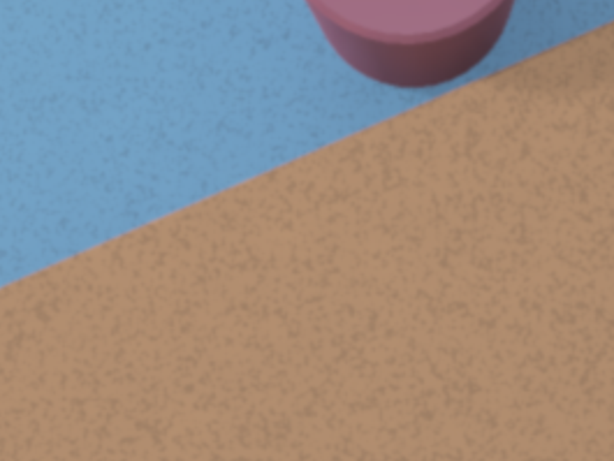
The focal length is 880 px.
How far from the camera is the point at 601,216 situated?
166 millimetres

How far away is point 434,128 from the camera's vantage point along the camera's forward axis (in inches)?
6.73

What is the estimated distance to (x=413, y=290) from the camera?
171 millimetres

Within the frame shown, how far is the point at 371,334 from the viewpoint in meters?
0.172
